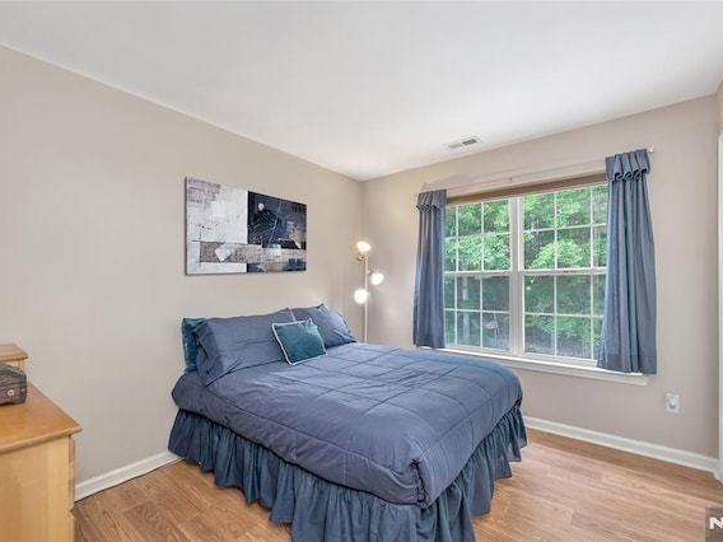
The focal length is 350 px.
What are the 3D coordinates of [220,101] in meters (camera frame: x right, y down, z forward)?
(-0.97, -1.18, 2.50)

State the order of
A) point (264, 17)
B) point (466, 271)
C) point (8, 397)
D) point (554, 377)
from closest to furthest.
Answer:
point (8, 397), point (264, 17), point (554, 377), point (466, 271)

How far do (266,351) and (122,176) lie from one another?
1500 millimetres

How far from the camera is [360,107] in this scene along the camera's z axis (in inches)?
100

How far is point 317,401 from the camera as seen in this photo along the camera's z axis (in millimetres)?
1812

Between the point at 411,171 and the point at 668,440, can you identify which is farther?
the point at 411,171

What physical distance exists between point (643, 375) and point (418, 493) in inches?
83.8

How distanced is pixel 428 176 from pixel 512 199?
94 centimetres

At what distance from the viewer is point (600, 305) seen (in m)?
2.72

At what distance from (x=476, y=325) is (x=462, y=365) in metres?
1.16

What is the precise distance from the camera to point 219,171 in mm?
2876

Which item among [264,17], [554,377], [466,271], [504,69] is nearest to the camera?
[264,17]

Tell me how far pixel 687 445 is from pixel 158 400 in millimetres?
3675

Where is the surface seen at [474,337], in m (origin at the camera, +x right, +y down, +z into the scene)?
(1.12, 0.66, 3.43)

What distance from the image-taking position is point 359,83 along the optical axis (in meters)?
2.24

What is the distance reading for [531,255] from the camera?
3.08 meters

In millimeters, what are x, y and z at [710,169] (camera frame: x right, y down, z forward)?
(2362, -683, 2253)

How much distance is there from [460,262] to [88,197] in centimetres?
300

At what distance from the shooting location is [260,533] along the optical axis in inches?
70.8

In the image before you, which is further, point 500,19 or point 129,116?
point 129,116

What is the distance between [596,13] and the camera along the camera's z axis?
1607mm

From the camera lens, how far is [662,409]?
7.89ft

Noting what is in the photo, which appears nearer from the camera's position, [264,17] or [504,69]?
[264,17]
